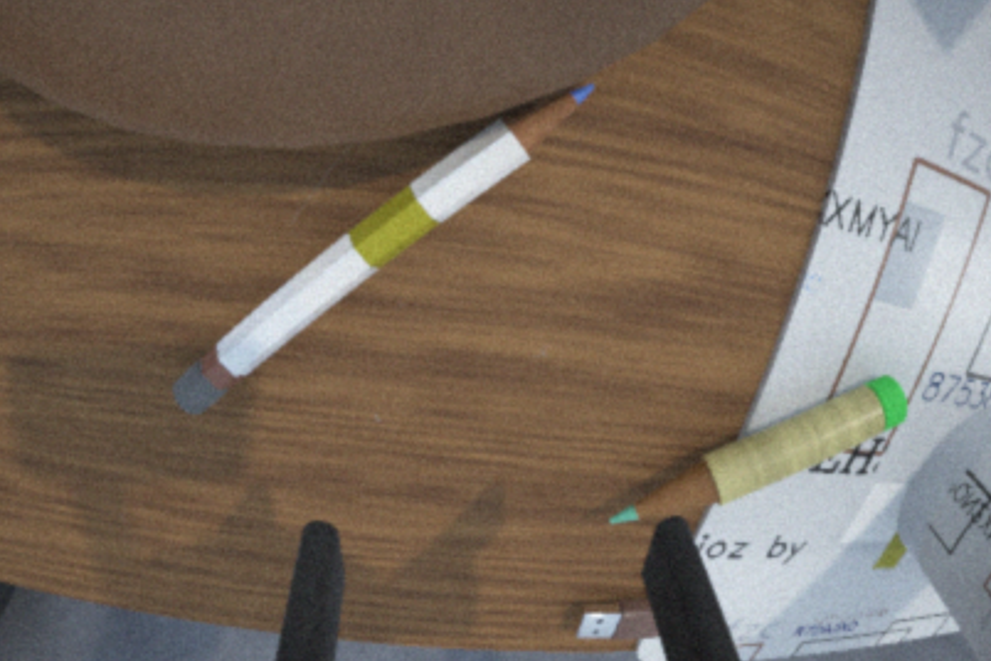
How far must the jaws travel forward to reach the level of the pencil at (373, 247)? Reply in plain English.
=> The fingertips would draw even with the pencil at (373, 247) after a forward move of 1.6 in.
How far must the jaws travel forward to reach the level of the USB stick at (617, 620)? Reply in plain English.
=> The fingertips would draw even with the USB stick at (617, 620) after a forward move of 1.5 in.
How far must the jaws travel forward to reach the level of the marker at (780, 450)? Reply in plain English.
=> The fingertips would draw even with the marker at (780, 450) after a forward move of 1.4 in.
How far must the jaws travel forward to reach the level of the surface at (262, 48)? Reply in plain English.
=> The fingertips would draw even with the surface at (262, 48) after a forward move of 1.4 in.
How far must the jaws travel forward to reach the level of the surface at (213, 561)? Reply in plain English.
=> The fingertips would draw even with the surface at (213, 561) after a forward move of 1.8 in.
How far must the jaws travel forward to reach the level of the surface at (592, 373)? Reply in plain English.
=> The fingertips would draw even with the surface at (592, 373) after a forward move of 1.9 in.
